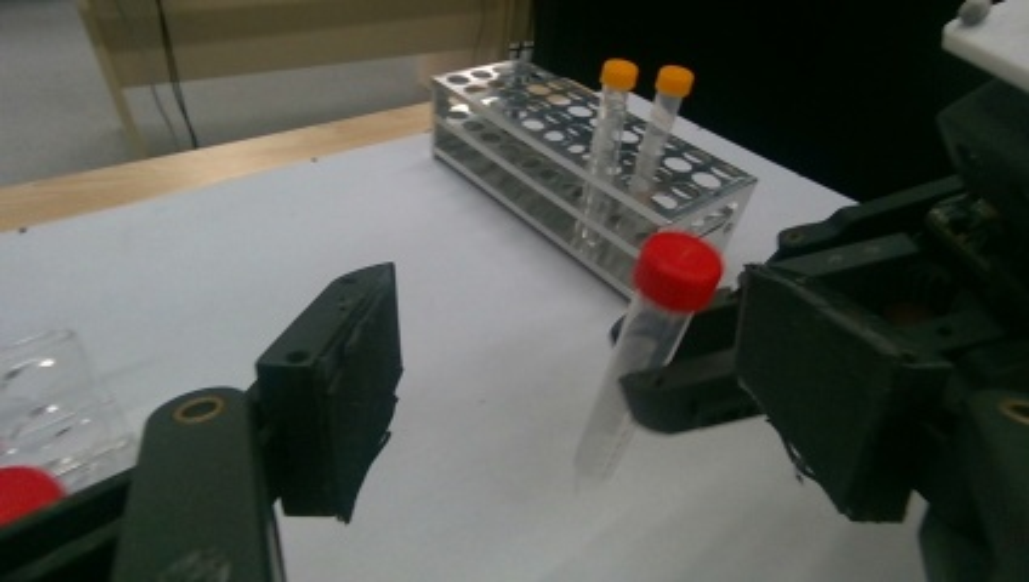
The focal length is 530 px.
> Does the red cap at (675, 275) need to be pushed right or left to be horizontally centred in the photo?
Left
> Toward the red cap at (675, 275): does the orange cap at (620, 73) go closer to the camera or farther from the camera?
Closer
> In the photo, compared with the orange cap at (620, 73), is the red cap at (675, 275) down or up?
Down
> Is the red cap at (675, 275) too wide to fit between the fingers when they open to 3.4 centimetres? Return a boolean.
False
